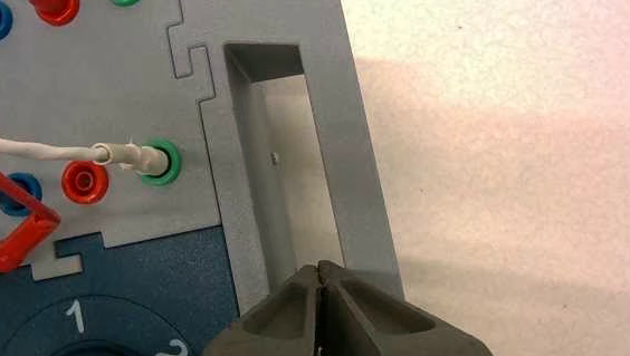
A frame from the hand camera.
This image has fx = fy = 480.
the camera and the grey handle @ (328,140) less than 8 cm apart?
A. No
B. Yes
A

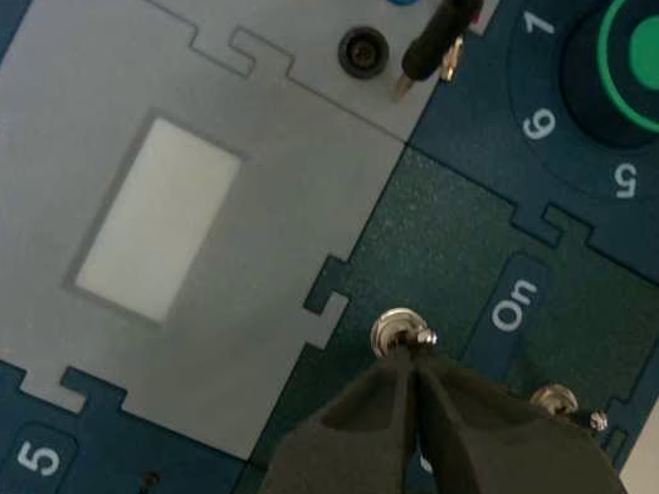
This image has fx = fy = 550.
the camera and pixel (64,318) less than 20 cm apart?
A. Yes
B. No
A

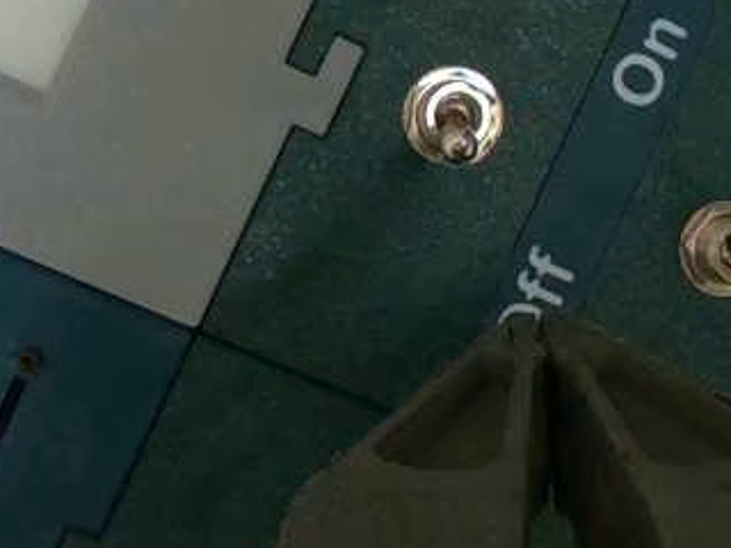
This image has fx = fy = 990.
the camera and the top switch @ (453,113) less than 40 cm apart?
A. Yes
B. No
A

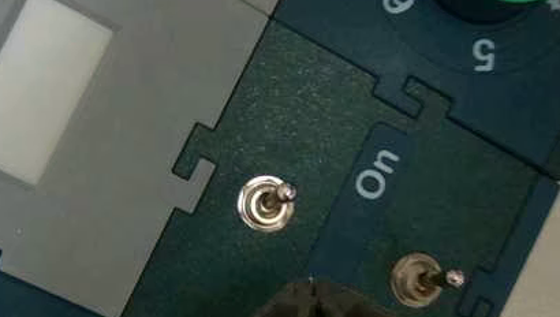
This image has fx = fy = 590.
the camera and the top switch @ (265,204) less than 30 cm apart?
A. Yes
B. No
A

